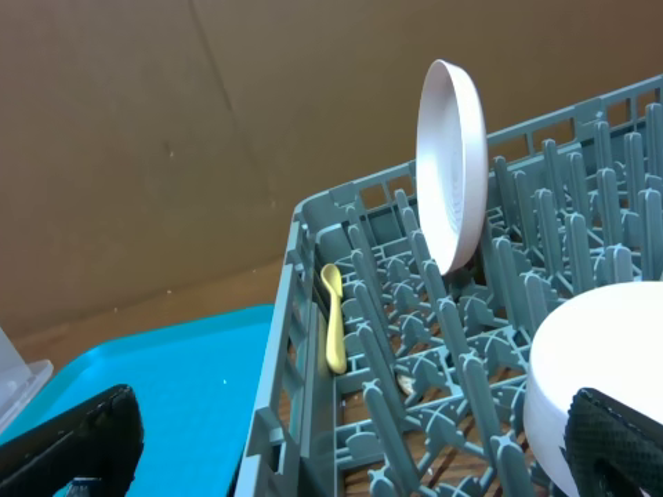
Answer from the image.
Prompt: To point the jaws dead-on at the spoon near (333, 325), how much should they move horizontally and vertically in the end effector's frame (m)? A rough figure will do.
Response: left 0.02 m / down 0.16 m

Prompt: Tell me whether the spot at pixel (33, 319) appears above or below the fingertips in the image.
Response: above

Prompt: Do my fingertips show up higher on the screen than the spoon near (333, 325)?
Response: no

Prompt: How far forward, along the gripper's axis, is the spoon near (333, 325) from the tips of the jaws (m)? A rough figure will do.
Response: 0.26 m

